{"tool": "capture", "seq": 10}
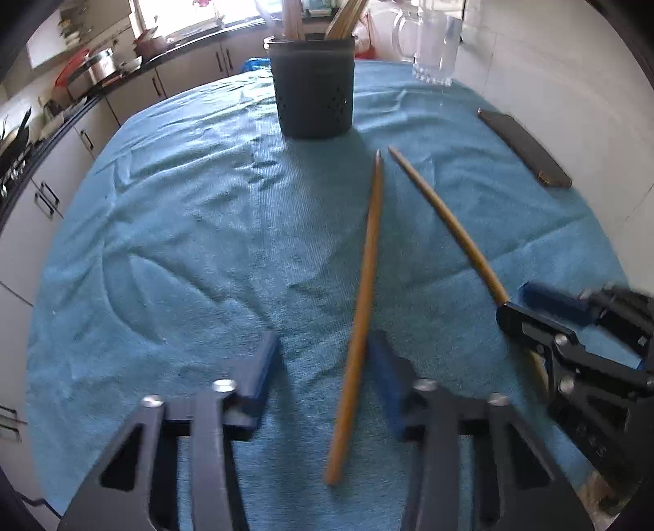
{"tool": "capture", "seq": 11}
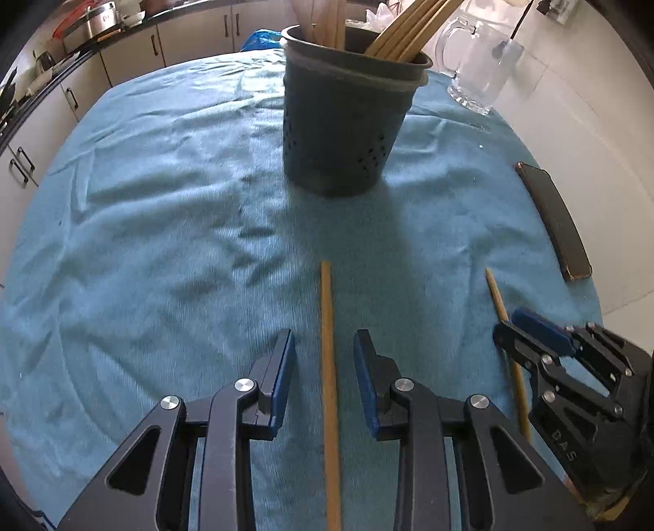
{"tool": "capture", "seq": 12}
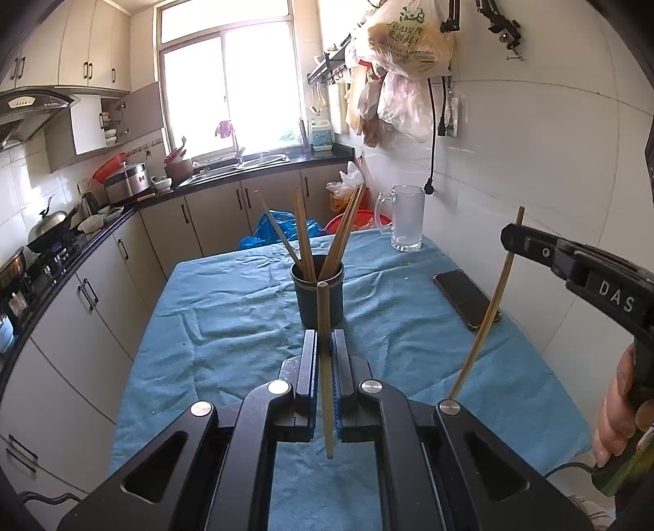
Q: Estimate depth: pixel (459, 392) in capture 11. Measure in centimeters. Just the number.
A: 13
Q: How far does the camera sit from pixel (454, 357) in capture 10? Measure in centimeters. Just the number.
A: 12
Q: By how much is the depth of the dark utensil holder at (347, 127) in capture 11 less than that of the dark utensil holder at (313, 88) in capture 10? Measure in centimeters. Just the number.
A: 5
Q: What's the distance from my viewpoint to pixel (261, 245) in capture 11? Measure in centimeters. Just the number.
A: 15
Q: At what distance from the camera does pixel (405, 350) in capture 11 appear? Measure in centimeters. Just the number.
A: 13
